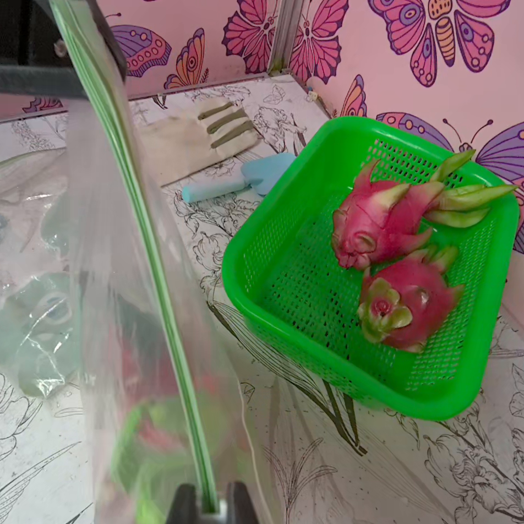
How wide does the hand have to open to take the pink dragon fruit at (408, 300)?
10.8 centimetres.

